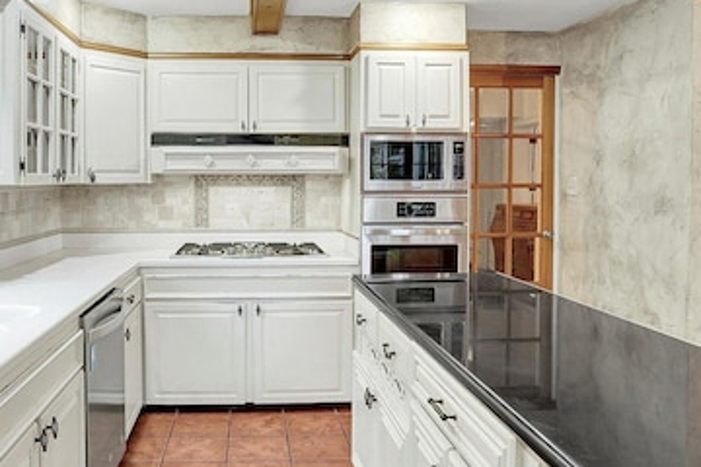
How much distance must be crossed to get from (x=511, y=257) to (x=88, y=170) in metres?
2.97

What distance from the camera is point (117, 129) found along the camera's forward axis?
3246 mm

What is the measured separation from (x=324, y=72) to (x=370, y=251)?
1.17m

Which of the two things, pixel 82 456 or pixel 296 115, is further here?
pixel 296 115

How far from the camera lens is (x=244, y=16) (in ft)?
11.4

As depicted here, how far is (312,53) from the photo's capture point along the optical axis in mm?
3553

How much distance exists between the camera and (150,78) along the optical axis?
3.35 meters

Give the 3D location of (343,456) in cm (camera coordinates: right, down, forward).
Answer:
(-6, 107, 292)

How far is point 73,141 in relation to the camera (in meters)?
2.94

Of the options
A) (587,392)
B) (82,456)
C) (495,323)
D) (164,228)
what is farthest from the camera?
(164,228)

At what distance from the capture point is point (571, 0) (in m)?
3.44

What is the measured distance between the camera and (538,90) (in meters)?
4.25

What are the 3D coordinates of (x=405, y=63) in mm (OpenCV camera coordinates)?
(317, -1017, 3353)

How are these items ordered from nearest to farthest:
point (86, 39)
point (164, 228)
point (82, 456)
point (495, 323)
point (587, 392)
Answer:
point (587, 392), point (495, 323), point (82, 456), point (86, 39), point (164, 228)

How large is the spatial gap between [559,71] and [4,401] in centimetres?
403

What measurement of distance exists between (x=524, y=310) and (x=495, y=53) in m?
2.78

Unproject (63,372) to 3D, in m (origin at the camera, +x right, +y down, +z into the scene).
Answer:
(-0.95, 0.46, 1.79)

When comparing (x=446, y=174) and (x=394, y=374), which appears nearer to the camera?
(x=394, y=374)

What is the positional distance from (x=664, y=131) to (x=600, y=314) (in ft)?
6.47

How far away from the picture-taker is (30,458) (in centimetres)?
152

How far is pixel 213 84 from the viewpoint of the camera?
3.42 meters

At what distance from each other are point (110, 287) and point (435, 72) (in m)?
2.21

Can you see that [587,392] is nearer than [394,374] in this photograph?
Yes
